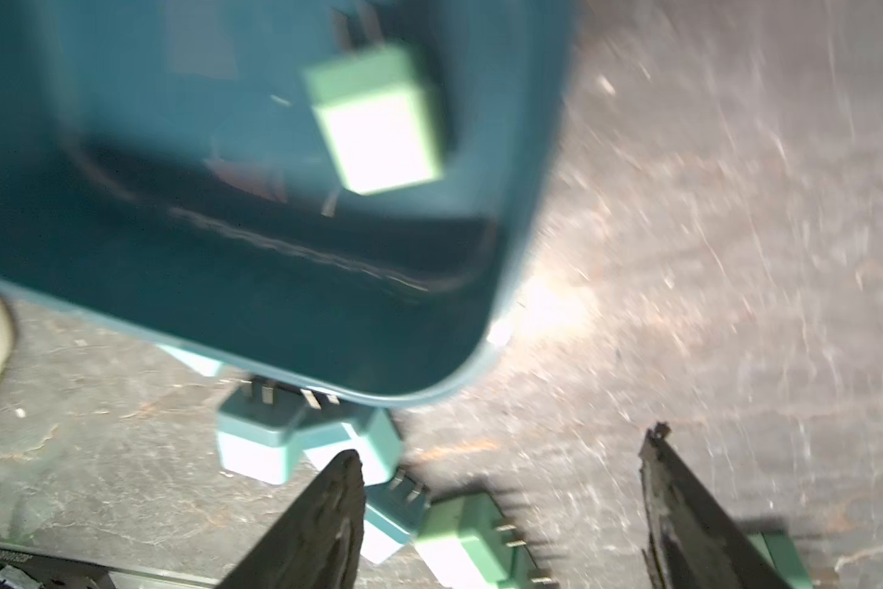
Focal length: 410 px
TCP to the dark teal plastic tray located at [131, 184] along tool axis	5.5 inches
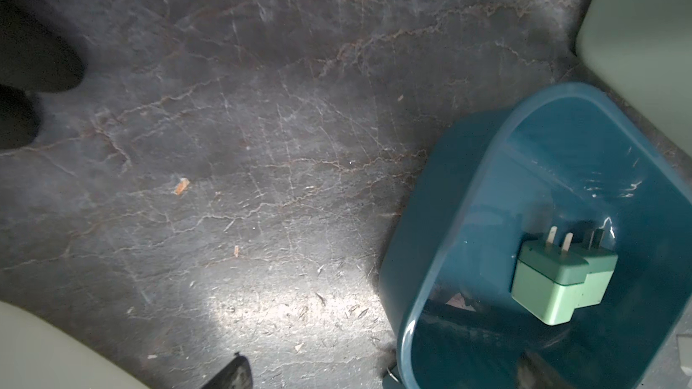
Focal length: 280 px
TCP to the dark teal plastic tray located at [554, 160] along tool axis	5.4 inches
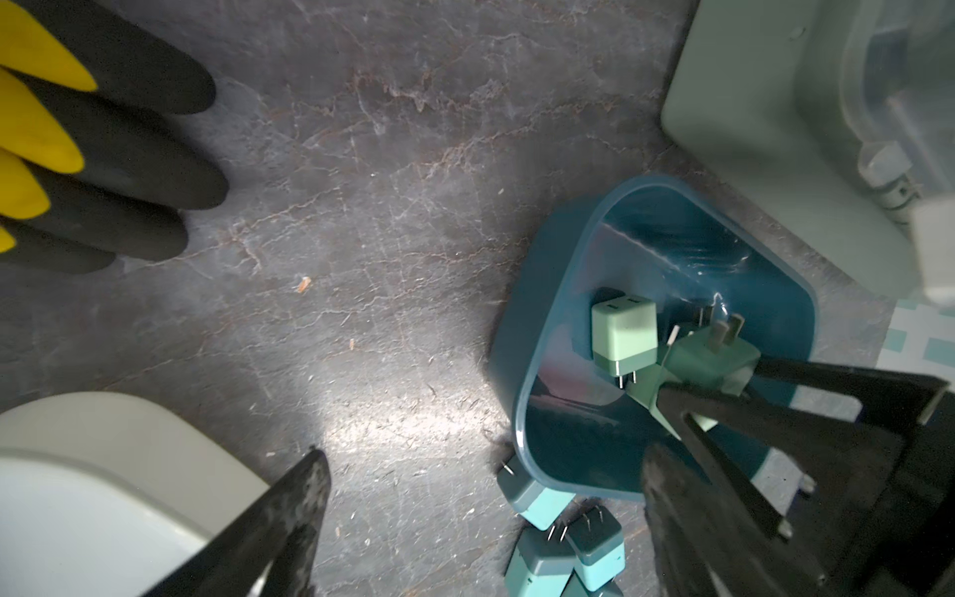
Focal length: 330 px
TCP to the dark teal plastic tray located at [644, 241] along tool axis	6.8 inches
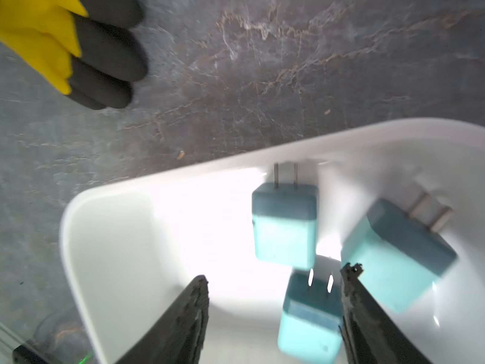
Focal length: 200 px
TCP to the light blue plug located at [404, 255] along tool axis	0.7 inches
